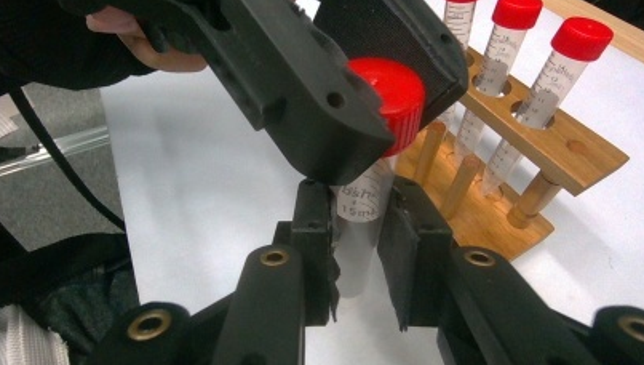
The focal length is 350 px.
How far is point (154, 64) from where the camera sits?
0.460 feet

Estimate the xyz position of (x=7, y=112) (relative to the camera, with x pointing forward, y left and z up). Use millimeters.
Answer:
(1229, 1117, 247)

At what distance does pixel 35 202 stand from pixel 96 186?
0.182 m

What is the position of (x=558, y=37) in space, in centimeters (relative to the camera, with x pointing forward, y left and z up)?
(15.8, -10.8, 6.6)

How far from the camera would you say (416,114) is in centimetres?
6.9

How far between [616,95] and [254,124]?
38.9 centimetres

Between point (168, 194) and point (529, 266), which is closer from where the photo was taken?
point (529, 266)

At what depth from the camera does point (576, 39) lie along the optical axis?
0.151 metres

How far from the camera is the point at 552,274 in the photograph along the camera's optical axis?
0.732 feet

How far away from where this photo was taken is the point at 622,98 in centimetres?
31.9

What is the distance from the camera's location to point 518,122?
184 mm

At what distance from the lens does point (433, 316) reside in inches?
3.19

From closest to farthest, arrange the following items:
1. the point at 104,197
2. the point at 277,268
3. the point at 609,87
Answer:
the point at 277,268
the point at 609,87
the point at 104,197

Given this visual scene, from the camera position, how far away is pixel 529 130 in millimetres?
181

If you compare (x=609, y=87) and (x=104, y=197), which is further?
(x=104, y=197)

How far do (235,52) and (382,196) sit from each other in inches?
1.76

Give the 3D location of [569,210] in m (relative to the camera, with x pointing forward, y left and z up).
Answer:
(0.251, -0.181, -0.020)

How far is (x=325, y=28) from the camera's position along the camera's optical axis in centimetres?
8.8

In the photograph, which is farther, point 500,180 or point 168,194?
point 168,194

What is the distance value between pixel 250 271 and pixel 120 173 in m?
0.256

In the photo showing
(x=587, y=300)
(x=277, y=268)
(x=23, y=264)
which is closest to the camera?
(x=277, y=268)

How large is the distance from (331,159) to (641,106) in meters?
0.386

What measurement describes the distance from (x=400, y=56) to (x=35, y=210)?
4.300 feet
